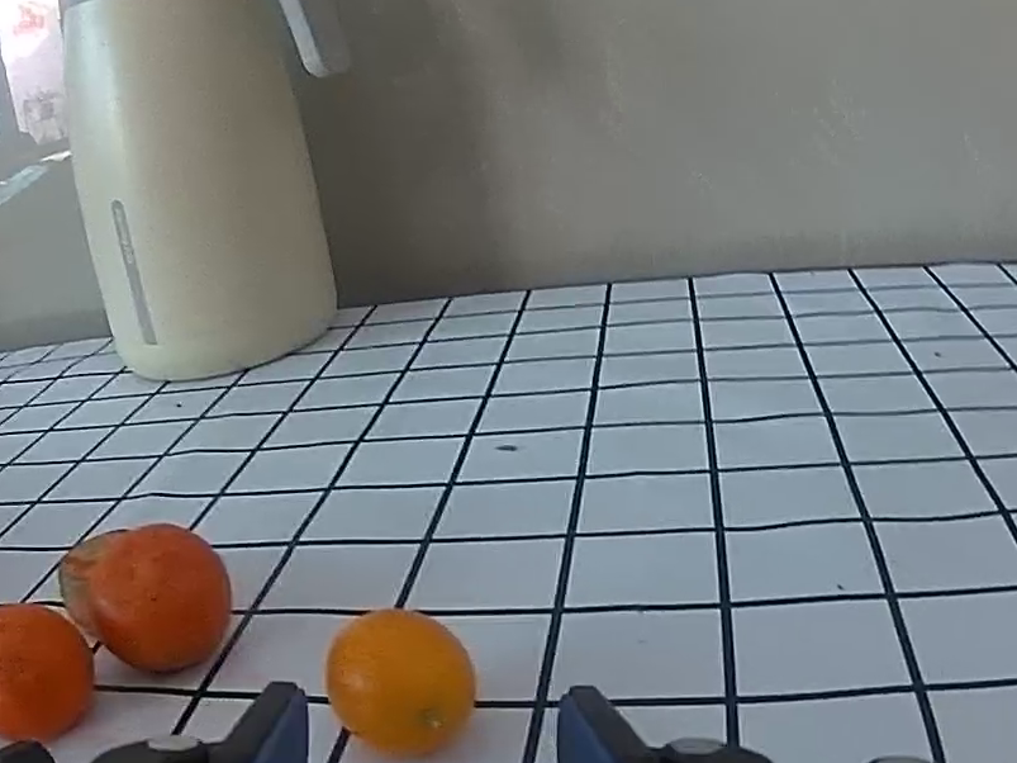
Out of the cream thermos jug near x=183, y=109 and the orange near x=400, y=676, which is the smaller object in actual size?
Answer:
the orange
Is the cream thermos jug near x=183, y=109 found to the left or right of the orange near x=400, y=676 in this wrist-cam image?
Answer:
left
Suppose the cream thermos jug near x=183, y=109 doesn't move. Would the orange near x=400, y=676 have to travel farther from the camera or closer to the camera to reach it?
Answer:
farther
